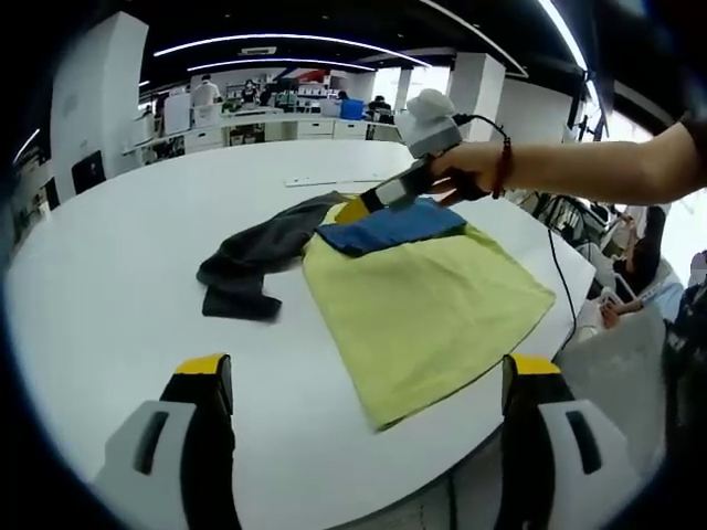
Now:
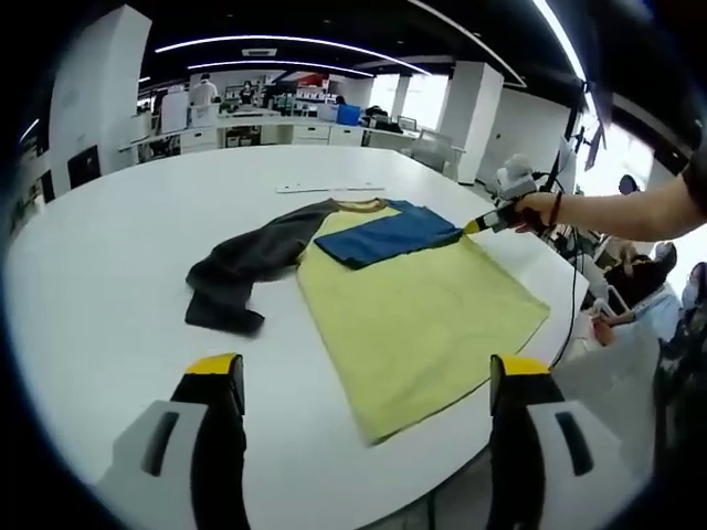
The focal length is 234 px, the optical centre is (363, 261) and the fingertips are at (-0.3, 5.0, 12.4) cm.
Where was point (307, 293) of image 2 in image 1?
[312, 283]
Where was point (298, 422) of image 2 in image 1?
[307, 408]
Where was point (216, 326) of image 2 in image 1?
[235, 315]
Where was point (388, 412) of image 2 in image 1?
[395, 398]
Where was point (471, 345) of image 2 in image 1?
[476, 331]
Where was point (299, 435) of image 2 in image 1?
[308, 422]
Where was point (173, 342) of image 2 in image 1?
[189, 335]
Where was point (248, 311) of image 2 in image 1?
[266, 298]
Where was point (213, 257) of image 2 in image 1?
[222, 252]
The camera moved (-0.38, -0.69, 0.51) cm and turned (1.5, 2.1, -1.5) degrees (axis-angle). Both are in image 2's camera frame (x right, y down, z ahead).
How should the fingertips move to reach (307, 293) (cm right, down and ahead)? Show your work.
Same point in image 1: (312, 283)
Lens distortion: small
Corrected for the turn = (312, 283) rotated by (-1.5, -2.1, 1.5) degrees = (302, 288)
Parallax in x = 302 − 307 = -5 px, too small to triangulate
Depth by eye ≈ 28.1 cm
Right of the camera ≈ -6.9 cm
Down from the camera ≈ 3.9 cm
From the fingertips = (right, down, depth) − fingertips = (-6.9, 3.9, 28.1) − (-0.3, 5.0, 12.4) = (-6.6, -1.1, 15.7) cm
Between the fingers? no
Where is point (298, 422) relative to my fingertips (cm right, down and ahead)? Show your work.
Same point in image 1: (307, 408)
Lens distortion: too large to triangulate
Depth by eye ≈ 15.7 cm
Right of the camera ≈ -5.4 cm
Down from the camera ≈ 13.5 cm
From the fingertips = (right, down, depth) − fingertips = (-5.4, 13.5, 15.7) − (-0.3, 5.0, 12.4) = (-5.1, 8.5, 3.3) cm
Between the fingers? no
